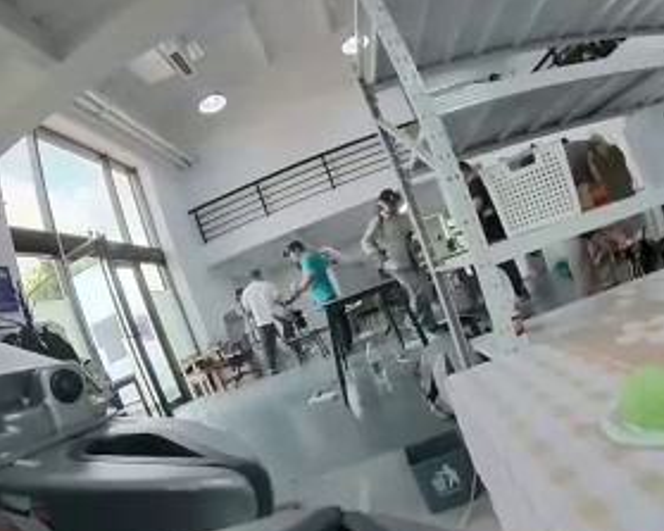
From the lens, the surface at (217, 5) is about 64.4 inches away.
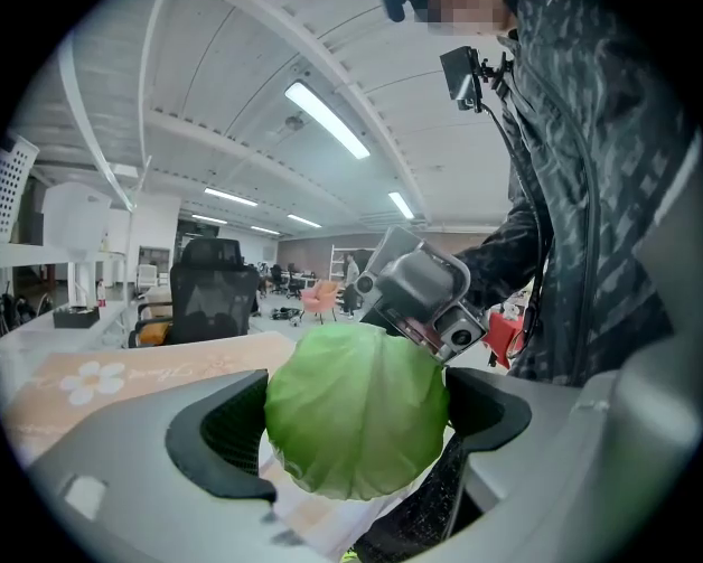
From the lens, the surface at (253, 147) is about 81.7 inches away.
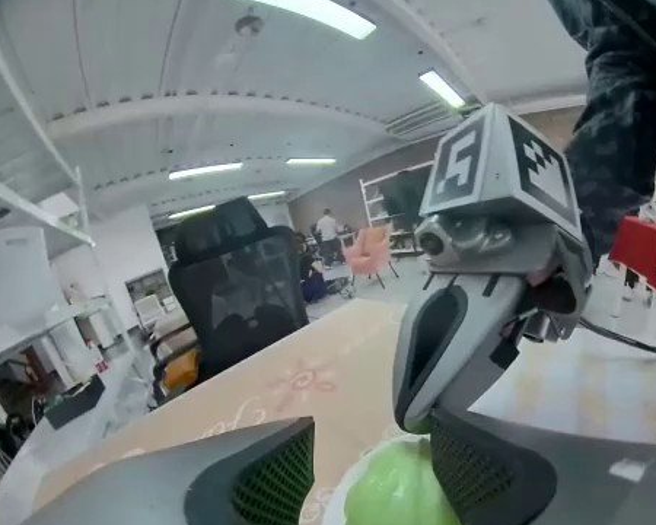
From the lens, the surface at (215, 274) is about 30.7 inches away.
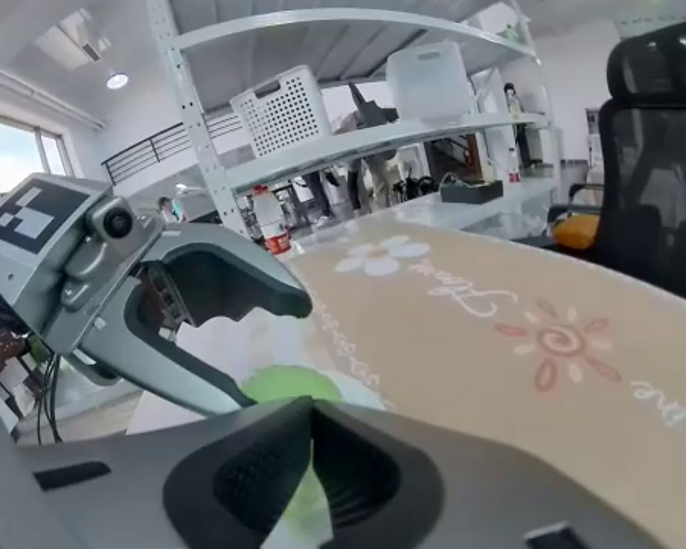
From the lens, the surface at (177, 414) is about 7.4 inches away.
